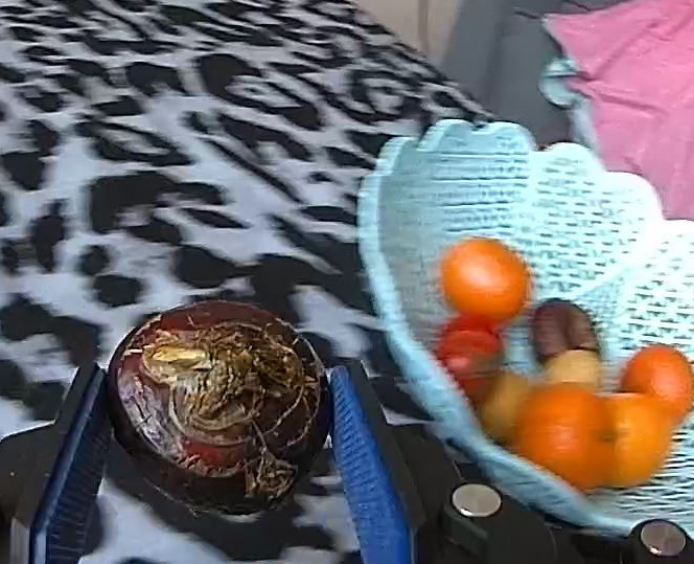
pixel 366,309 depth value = 10.5 inches
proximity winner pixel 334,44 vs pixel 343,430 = Pixel 343,430
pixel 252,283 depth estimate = 10.1 inches
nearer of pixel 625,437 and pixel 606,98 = Pixel 625,437
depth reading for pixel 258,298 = 9.9 inches
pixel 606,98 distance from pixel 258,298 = 45.0 inches
